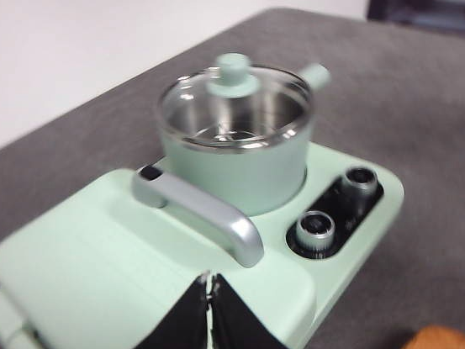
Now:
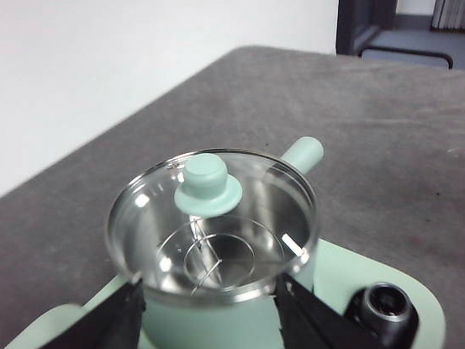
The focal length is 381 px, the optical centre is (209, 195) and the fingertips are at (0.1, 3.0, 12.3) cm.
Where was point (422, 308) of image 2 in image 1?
[387, 185]
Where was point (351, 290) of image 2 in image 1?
[334, 174]
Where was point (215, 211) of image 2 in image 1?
[237, 94]
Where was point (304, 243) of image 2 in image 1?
[295, 118]
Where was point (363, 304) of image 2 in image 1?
[342, 181]
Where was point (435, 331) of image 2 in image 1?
[395, 199]
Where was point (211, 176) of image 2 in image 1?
[237, 67]
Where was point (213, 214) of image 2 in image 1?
[235, 96]
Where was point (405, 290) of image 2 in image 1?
[375, 171]
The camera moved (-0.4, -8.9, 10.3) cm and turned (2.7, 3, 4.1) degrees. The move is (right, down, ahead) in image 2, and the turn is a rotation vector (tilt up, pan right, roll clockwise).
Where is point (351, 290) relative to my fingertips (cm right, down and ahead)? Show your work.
Same point in image 1: (334, 174)
Lens distortion: small
Without the rotation = (334, 174) rotated by (-2.7, -3, -4.1) degrees = (311, 184)
Shift in y = 184 - 290 = -106 px
Pixels from centre = 184 - 195 = -11 px
Depth = (focal length × move down - pixels from centre × move ahead) / shift = (381 × (-8.9) - (-11) × 10.3) / (-106) = (-3390.9 - (-113.3)) / (-106) = -3277.6 / (-106) = 30.9 cm
Right of the camera = (x - centre x) × depth / focal length = (351 - 209) × 30.9 / 381 = 11.5 cm
Down from the camera = (y - centre y) × depth / focal length = (290 - 195) × 30.9 / 381 = 7.7 cm
Offset = (right, down, depth) - fingertips = (11.5, 7.7, 30.9) - (0.1, 3.0, 12.3) = (11.4, 4.7, 18.6) cm
Would the fingertips close on that exact spot? no
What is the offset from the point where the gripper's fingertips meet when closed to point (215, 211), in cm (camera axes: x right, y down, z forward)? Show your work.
Same point in image 1: (237, 94)
Lens distortion: small
Without the rotation = (237, 94) rotated by (-2.7, -3, -4.1) degrees = (210, 112)
Shift in y = 112 - 211 = -99 px
Pixels from centre = 112 - 195 = -83 px
Depth = (focal length × move down - pixels from centre × move ahead) / shift = (381 × (-8.9) - (-83) × 10.3) / (-99) = (-3390.9 - (-854.9)) / (-99) = -2536 / (-99) = 25.6 cm
Right of the camera = (x - centre x) × depth / focal length = (215 - 209) × 25.6 / 381 = 0.4 cm
Down from the camera = (y - centre y) × depth / focal length = (211 - 195) × 25.6 / 381 = 1.1 cm
Offset = (right, down, depth) - fingertips = (0.4, 1.1, 25.6) - (0.1, 3.0, 12.3) = (0.3, -1.9, 13.3) cm
Would the fingertips close on that exact spot? no
